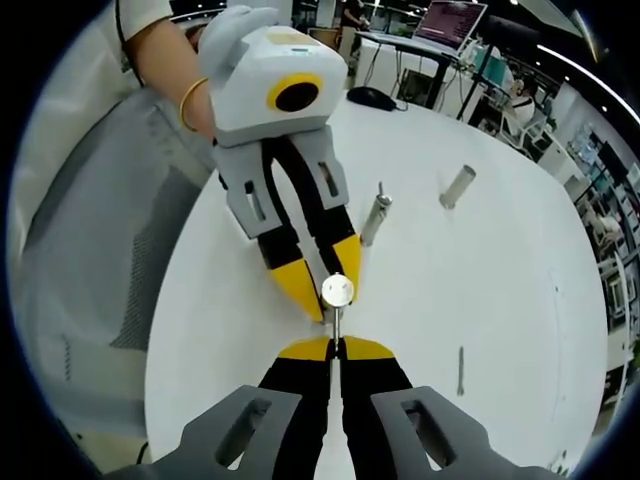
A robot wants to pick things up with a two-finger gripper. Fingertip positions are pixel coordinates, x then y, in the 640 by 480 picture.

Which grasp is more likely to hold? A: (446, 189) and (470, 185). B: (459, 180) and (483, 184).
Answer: A

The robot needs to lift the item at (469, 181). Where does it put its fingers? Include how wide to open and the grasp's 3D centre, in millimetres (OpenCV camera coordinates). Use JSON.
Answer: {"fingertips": [[438, 179], [476, 193]], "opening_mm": 64, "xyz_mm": [162, -72, 226]}

